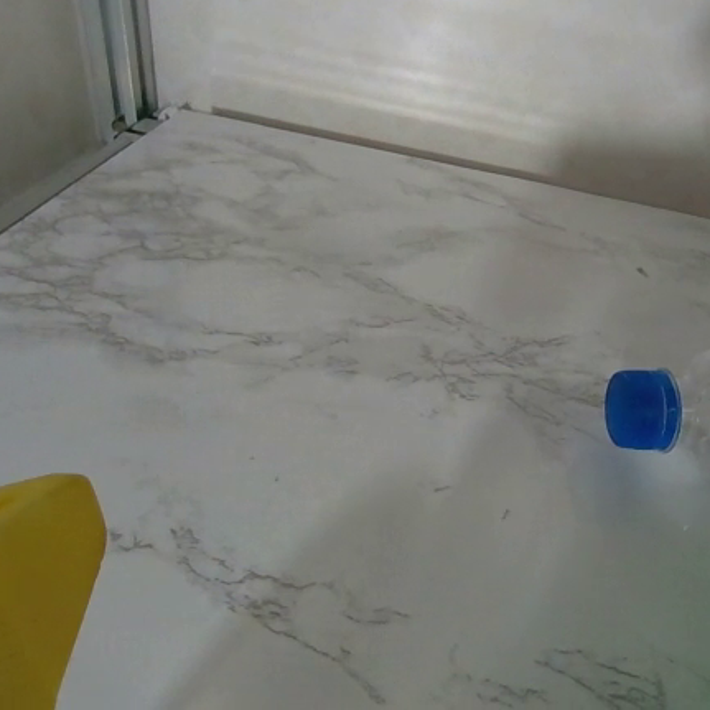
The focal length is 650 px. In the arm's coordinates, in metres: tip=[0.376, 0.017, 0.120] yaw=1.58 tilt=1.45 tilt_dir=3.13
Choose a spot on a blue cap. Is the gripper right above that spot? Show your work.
Blue cap: at (641, 409)
Spot straight below the gripper: below the image
Error right in the image: about 0.092 m
Error up in the image: about 0.114 m
Image right, in the arm's axes = (cos(yaw), sin(yaw)) = (cos(1.58), sin(1.58)) = (-0.009, 1.000)
Image up, in the arm's axes = (-sin(yaw), cos(yaw)) = (-1.000, -0.009)
Move = error right * image right + error up * image up = 0.092 * (-0.009, 1.000) + 0.114 * (-1.000, -0.009) = (-0.115, 0.091) m
Target = tip + move = (0.376, 0.017) + (-0.115, 0.091) = (0.261, 0.108) m
Distance to move = sqrt((-0.115)^2 + 0.091^2) = 0.147 m
Lined up (within 0.02 m)? 0.147 >= 0.02, so no
